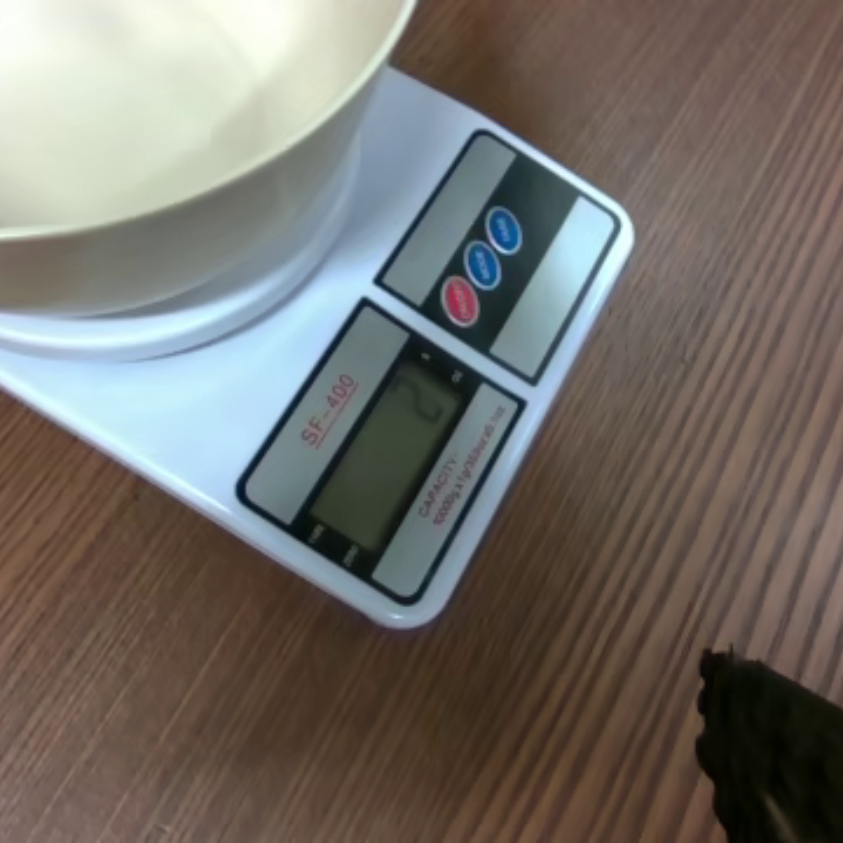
Question: Can u tell how long the display at (368, 490) is
[mm] Use a full sentence.
Answer: The longest measurement of the display at (368, 490) is around 51 mm.

Question: What is the distance between the camera and the scale at (326, 394) (mm)? Use a full sentence.
Answer: The camera sees the scale at (326, 394) at a depth of 207 mm.

Question: What gripper opening do I need for the display at (368, 490) (mm)? Use a full sentence.
Answer: The width across the display at (368, 490) works out to 20 mm.

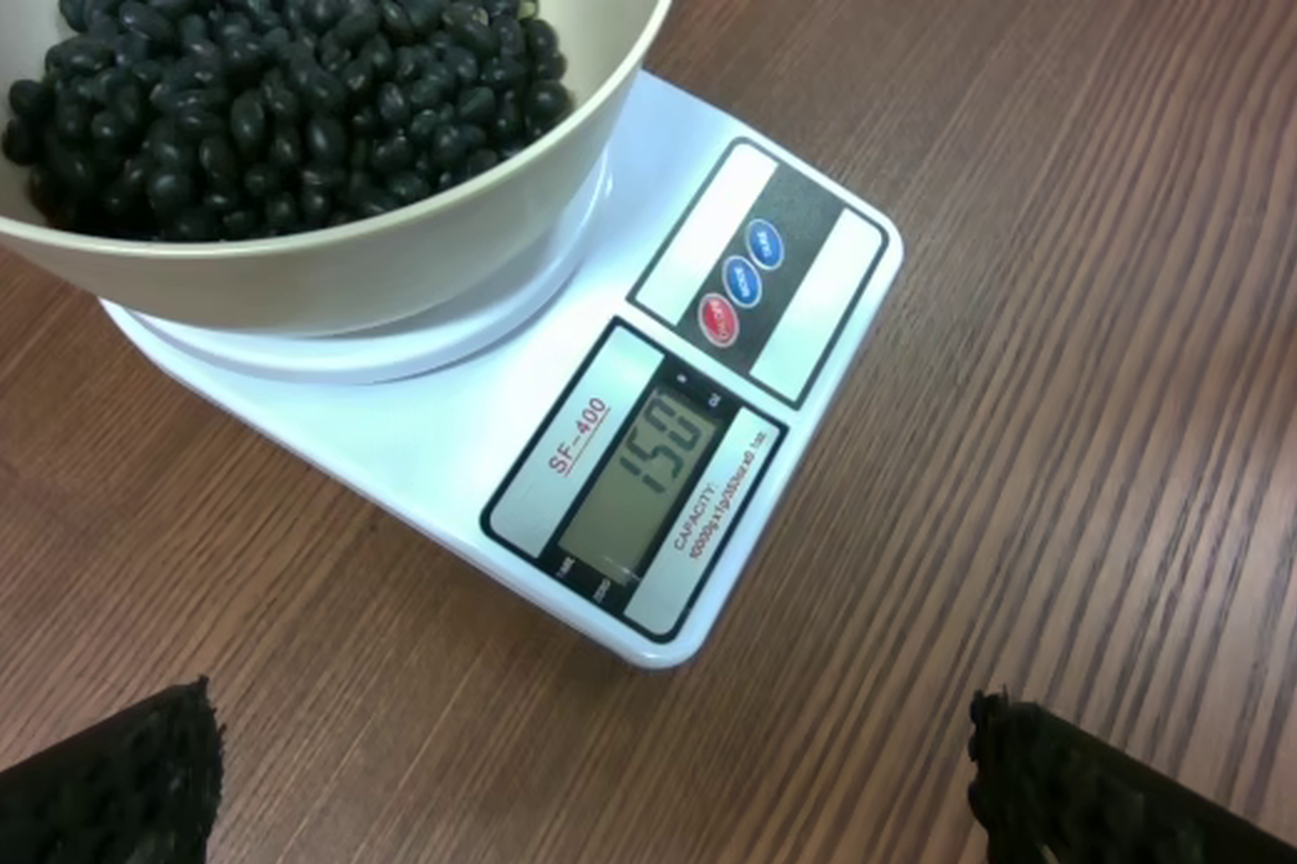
Question: What is the distance between the camera and the display at (608, 534) (mm)? Use a full sentence.
Answer: The camera sees the display at (608, 534) at a depth of 202 mm.

